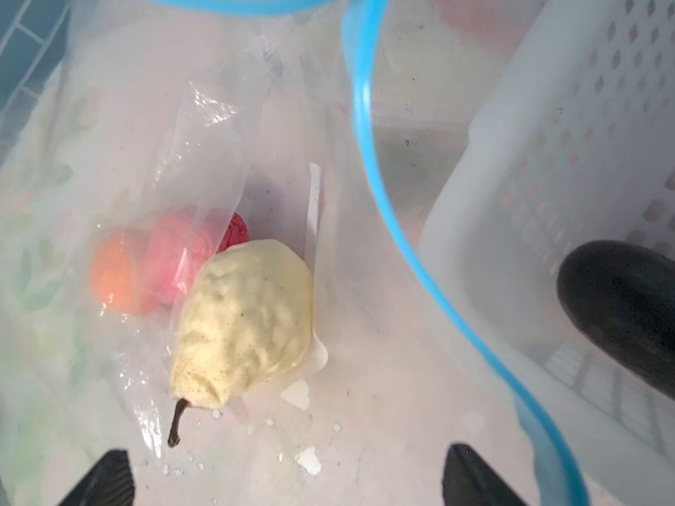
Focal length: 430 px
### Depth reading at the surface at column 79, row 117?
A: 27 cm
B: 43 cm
B

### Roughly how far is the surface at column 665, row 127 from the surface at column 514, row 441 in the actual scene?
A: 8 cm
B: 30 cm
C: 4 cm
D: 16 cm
D

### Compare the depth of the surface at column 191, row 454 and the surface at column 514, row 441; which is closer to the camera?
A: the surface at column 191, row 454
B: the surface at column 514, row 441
B

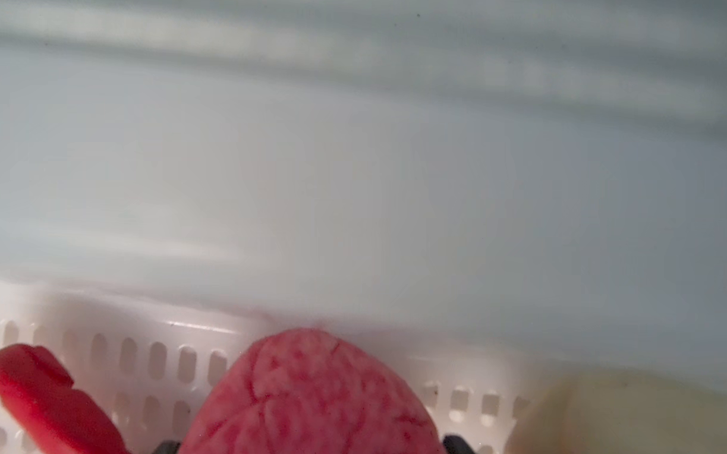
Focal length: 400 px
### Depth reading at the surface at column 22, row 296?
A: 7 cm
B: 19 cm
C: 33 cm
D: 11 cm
D

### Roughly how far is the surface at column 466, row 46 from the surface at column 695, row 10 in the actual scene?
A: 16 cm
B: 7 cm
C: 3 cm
B

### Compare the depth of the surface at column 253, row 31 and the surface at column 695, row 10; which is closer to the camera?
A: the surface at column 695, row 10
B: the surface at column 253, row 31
B

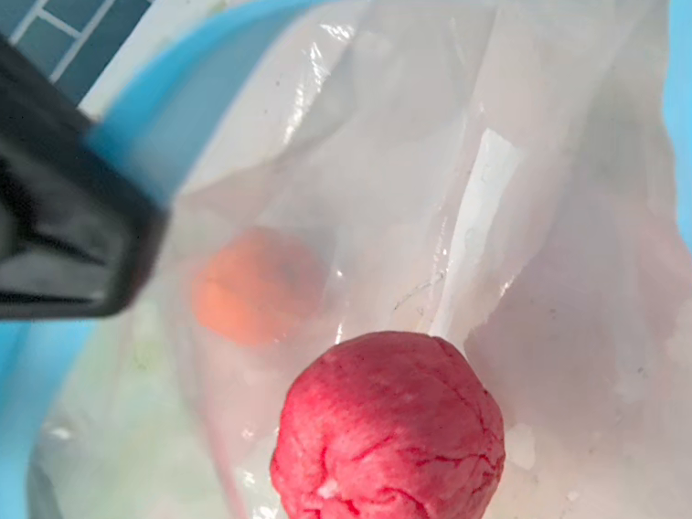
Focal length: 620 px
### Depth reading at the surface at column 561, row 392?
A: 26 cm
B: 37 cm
A

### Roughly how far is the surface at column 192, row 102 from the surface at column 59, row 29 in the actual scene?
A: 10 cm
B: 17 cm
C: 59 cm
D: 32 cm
C

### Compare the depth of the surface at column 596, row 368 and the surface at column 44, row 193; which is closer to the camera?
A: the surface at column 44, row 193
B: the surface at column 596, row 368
A

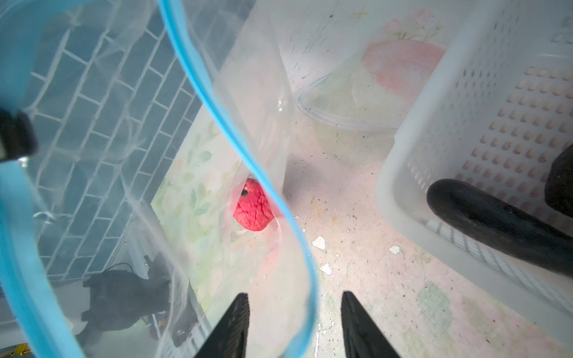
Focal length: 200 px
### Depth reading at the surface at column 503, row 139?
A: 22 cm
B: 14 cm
A

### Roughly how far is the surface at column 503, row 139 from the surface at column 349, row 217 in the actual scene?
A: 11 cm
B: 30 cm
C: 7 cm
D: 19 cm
D

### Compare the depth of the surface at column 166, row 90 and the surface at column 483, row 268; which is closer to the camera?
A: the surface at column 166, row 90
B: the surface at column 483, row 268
B

